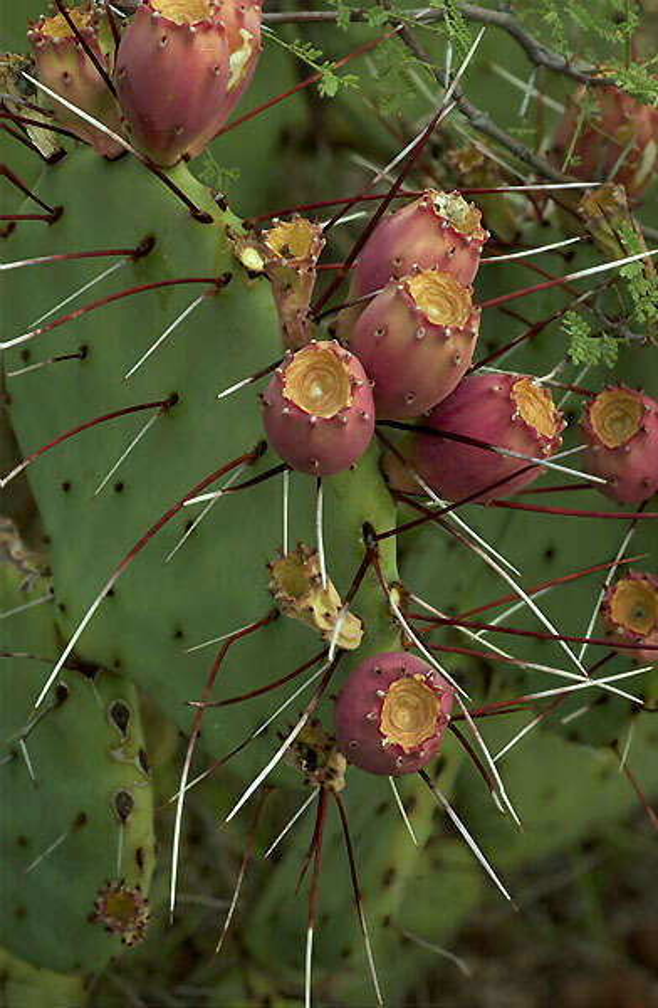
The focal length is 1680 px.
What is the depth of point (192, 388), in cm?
44.4
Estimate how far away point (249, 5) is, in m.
0.411
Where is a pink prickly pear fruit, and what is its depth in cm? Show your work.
Pixel: (487, 424)
Edges: (390, 484), (553, 402)
Size in the image = sqrt((553 - 390)^2 + (484 - 402)^2) = 182 px
True size: about 4.3 cm
Distance = focal length * true size / size in the image = 1680 * 4.3 / 182 = 39.7 cm
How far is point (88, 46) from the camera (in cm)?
42.1
